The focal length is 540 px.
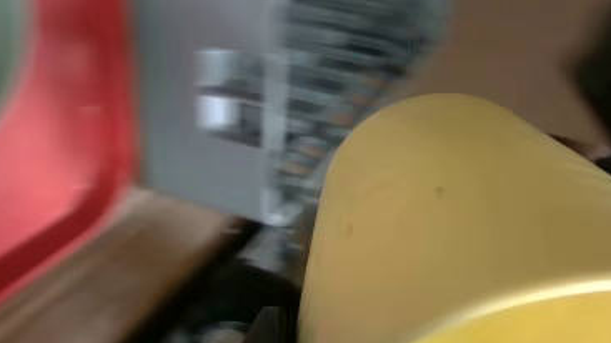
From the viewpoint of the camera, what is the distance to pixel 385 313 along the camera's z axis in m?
0.068

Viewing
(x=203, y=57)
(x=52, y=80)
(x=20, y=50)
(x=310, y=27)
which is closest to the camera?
(x=20, y=50)

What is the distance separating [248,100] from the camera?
33.1 centimetres

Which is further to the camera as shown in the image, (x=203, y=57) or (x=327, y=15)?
(x=327, y=15)

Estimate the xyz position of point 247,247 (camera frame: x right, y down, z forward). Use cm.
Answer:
(-5.8, 7.4, 53.6)

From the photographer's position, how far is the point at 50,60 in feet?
0.929

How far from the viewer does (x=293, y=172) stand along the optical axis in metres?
0.433

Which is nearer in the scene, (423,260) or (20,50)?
(423,260)

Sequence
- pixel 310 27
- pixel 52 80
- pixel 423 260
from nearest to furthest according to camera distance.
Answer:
pixel 423 260
pixel 52 80
pixel 310 27

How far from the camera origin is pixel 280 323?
3.35 inches

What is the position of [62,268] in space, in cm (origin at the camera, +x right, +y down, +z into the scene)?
(-15.2, 6.1, 34.0)

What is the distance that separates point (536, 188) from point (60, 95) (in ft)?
0.916

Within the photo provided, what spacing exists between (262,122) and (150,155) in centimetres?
9.4

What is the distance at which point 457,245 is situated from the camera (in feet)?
0.238

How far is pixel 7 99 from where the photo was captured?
8.32 inches

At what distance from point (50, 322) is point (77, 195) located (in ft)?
0.277

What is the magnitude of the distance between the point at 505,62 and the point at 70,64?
0.706m

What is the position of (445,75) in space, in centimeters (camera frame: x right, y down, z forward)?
(23.0, -15.9, 88.7)

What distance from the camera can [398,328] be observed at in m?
0.064

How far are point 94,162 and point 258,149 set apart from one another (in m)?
0.104

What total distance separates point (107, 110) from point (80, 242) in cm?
8.2

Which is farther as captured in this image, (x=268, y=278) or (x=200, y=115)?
(x=268, y=278)

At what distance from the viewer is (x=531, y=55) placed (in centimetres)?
81.4
